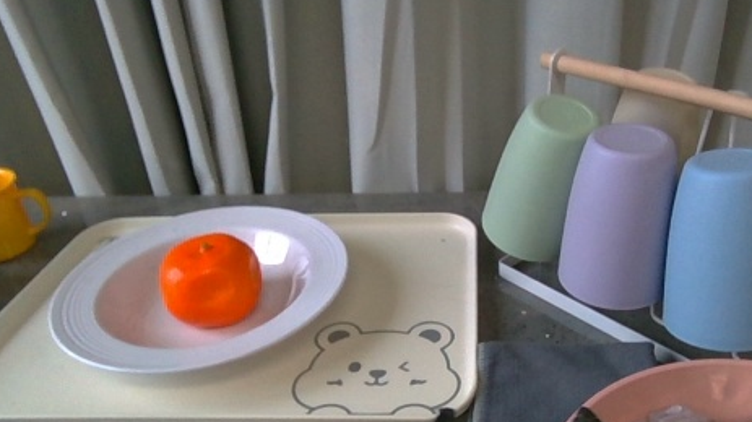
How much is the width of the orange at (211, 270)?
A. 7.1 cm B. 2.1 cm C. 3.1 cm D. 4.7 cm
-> A. 7.1 cm
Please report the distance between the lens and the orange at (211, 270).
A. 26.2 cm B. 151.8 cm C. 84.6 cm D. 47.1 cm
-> D. 47.1 cm
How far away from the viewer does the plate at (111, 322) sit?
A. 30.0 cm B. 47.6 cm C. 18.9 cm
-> B. 47.6 cm
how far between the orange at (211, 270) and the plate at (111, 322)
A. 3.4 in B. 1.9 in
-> A. 3.4 in
